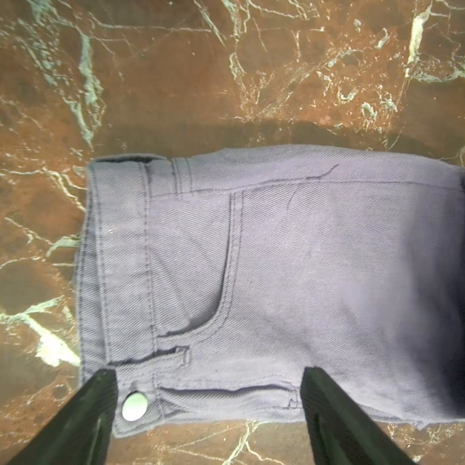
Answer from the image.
axial distance tip to the waistband - 9 cm.
jaw alignment to the metal button - 5 cm left, 10 cm down.
TCP advance needed to reach the metal button - 5 cm.
left/right shift for the waistband - 6 cm left.
